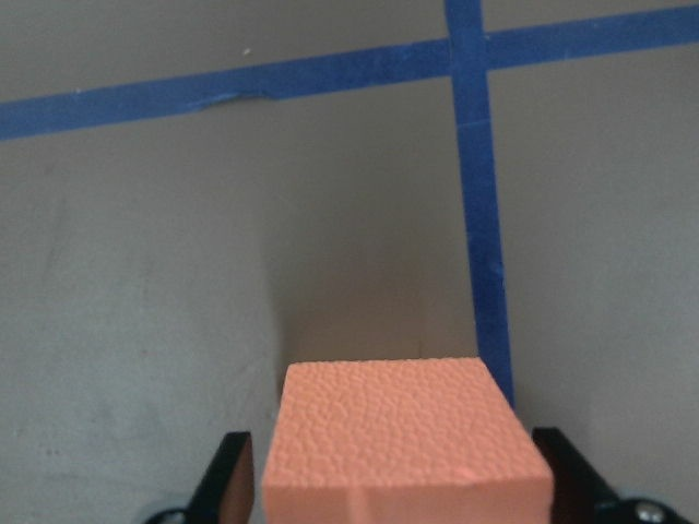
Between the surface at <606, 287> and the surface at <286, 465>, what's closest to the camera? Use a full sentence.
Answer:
In the depth comparison of the surface at <606, 287> and the surface at <286, 465>, the closer one is the surface at <286, 465>.
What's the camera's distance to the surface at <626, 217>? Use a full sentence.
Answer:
From the look of it, the surface at <626, 217> is 14.7 centimeters from the camera.
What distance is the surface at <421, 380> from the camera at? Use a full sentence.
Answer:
The estimated depth of the surface at <421, 380> from the camera is 14.1 centimeters.
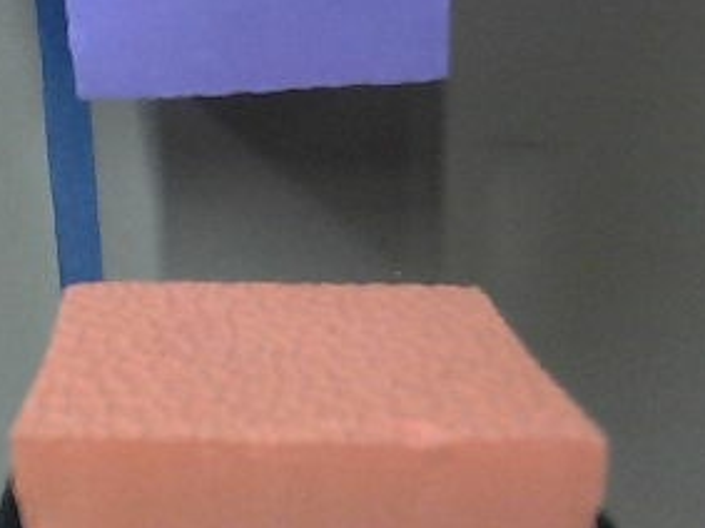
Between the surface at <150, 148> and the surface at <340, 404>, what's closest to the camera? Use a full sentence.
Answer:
In the depth comparison of the surface at <150, 148> and the surface at <340, 404>, the closer one is the surface at <340, 404>.
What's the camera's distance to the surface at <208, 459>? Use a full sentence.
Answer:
From the look of it, the surface at <208, 459> is 11.7 centimeters from the camera.
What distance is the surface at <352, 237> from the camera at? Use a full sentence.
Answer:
The estimated depth of the surface at <352, 237> from the camera is 25.0 centimeters.
